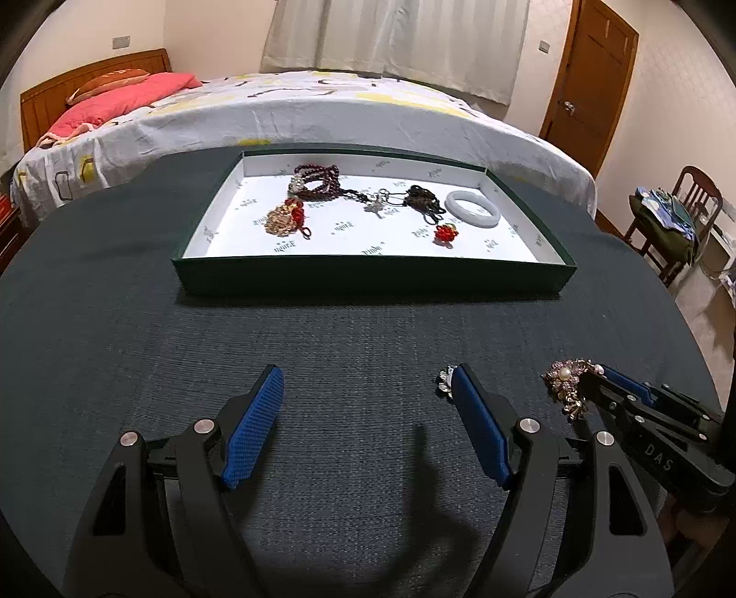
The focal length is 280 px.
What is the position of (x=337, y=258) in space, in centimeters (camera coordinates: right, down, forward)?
(-1.8, -2.3, 16.9)

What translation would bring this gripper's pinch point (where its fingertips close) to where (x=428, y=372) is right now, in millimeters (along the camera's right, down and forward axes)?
(36, 11, 33)

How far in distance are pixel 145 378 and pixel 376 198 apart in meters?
0.27

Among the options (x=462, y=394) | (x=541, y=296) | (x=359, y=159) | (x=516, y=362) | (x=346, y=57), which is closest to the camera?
(x=462, y=394)

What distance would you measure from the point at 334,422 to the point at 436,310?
107mm

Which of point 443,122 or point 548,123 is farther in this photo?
point 548,123

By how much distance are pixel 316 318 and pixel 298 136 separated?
1.490ft

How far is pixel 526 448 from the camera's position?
0.06 m

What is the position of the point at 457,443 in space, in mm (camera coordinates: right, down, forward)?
(48, 80, 135)

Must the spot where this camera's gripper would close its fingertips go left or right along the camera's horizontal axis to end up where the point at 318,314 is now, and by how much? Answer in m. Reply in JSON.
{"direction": "left", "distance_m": 0.032}

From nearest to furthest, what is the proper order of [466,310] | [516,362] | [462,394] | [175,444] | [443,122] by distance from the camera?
[175,444] → [462,394] → [516,362] → [466,310] → [443,122]

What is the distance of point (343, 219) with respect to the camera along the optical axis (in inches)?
10.32

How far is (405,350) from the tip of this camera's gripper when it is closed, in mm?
49

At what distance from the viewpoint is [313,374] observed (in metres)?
0.15

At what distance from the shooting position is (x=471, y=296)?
215mm

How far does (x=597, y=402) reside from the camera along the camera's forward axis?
130 mm

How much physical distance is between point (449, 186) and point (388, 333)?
0.861 feet

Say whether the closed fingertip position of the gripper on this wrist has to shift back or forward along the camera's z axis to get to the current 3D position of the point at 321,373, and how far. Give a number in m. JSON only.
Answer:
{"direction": "forward", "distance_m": 0.025}

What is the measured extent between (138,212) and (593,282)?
55.3 cm

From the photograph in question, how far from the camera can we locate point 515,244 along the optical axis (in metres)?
0.28

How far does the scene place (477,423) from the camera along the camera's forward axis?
0.283 feet

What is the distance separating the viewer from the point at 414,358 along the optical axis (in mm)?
170

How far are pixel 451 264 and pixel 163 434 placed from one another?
8.21 inches

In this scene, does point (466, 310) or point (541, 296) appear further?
point (541, 296)

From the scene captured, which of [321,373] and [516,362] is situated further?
[516,362]

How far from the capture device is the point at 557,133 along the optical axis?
160.1 centimetres

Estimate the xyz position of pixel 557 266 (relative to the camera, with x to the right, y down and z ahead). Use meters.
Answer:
(0.161, -0.026, 0.203)
